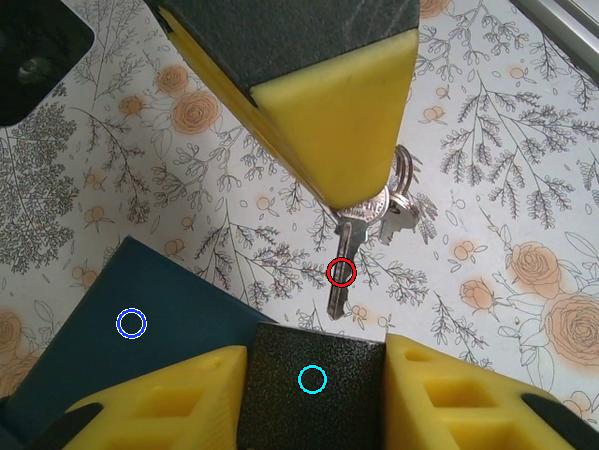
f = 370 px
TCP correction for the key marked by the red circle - Right by 0.8 centimetres and up by 1.9 centimetres
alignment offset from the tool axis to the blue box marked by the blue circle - Left by 5.1 centimetres and up by 0.1 centimetres
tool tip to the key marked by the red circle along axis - 1.1 centimetres
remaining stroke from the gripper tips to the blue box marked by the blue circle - 1.2 centimetres
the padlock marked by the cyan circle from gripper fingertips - 1.0 centimetres
